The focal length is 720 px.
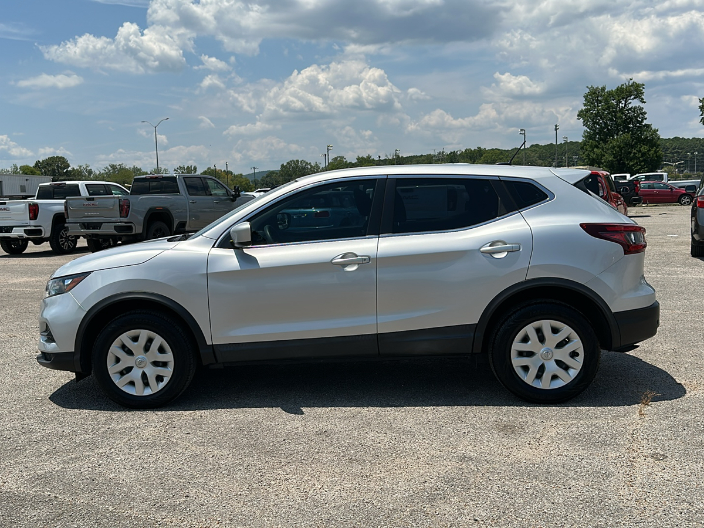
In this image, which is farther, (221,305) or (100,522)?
(221,305)

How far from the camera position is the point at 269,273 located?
4.95 meters

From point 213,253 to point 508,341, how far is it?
2.13m

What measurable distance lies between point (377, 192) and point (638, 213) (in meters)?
33.8

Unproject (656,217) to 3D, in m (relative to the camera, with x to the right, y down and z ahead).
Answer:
(13.10, -2.01, 31.69)

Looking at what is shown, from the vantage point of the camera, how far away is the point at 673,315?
26.6 feet

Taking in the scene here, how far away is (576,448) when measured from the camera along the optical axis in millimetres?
4242

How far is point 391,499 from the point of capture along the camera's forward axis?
3587mm

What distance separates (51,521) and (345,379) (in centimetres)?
276

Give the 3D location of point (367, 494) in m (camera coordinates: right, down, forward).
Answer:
(0.08, 1.16, 3.64)

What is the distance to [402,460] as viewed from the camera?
4.08m

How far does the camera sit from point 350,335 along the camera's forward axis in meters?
5.00

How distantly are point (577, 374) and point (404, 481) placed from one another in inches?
70.8

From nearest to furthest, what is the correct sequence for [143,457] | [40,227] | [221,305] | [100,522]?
1. [100,522]
2. [143,457]
3. [221,305]
4. [40,227]

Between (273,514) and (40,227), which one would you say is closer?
(273,514)

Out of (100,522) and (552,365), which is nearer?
(100,522)

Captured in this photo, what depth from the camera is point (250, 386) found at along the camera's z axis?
558 centimetres

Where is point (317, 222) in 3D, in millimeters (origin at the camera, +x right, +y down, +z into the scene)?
(-248, -293, 5103)

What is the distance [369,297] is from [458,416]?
985 mm

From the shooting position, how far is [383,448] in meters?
4.27

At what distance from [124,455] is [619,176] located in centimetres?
5495

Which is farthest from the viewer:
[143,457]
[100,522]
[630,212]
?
[630,212]

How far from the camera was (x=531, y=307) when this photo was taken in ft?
16.4
